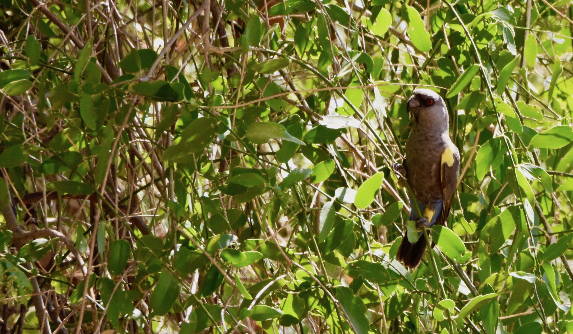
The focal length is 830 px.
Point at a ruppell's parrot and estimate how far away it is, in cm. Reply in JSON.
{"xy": [428, 168], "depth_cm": 111.4}
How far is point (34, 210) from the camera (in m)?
1.085
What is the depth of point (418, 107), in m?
1.064
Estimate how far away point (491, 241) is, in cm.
87.5
